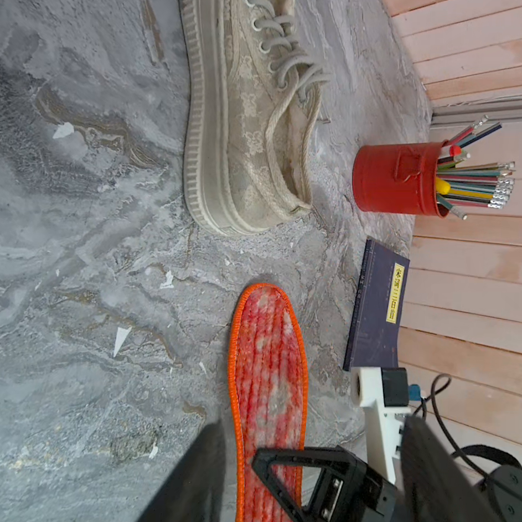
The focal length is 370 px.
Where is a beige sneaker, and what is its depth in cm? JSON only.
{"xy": [255, 76], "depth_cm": 26.4}
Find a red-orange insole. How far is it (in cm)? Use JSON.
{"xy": [266, 356], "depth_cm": 36.9}
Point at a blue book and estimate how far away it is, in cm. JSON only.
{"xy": [384, 268], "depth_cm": 58.4}
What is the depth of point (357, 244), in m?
0.53
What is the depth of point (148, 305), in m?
0.27
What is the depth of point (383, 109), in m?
0.57
